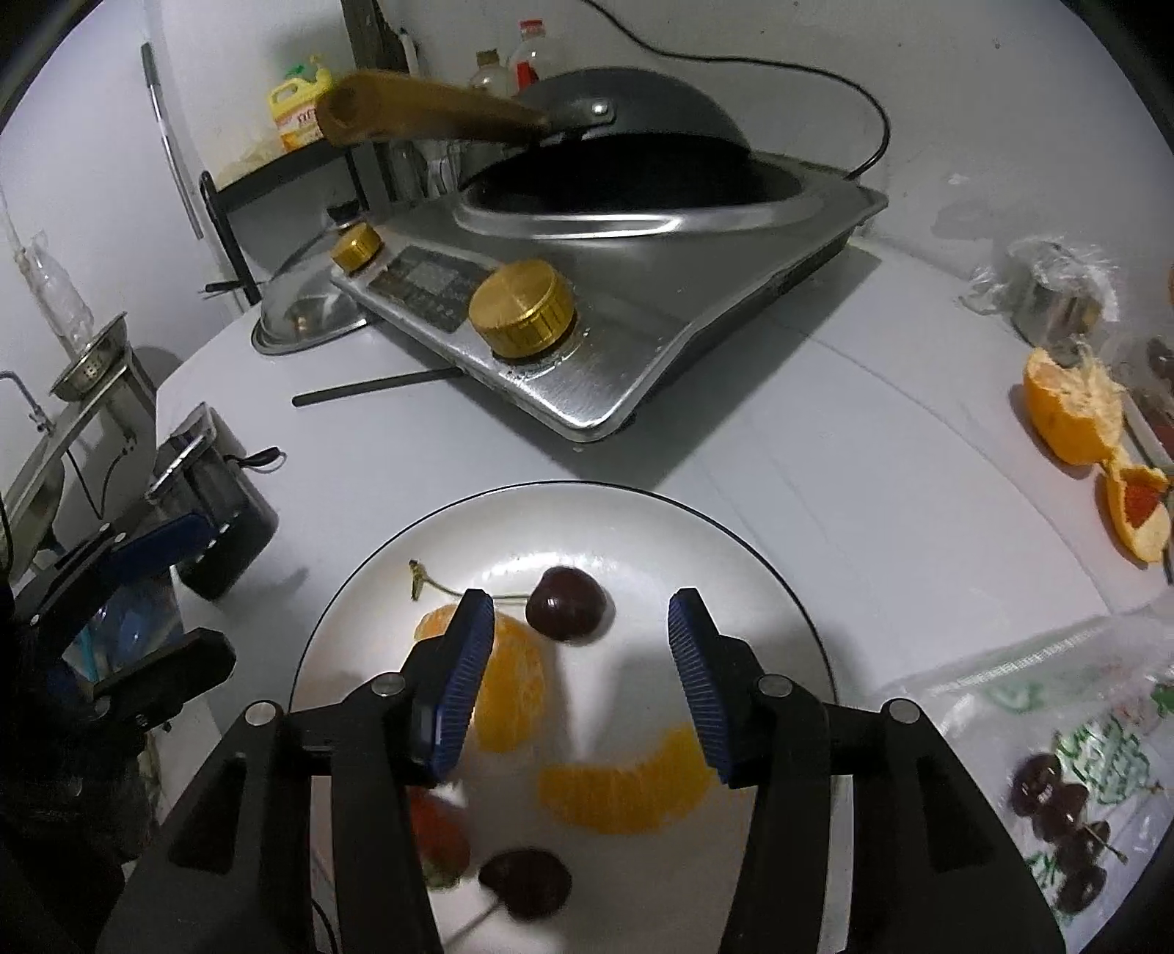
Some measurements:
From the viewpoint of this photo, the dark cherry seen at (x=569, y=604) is 14.6 cm away.
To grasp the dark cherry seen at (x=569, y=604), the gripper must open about 2.5 cm.
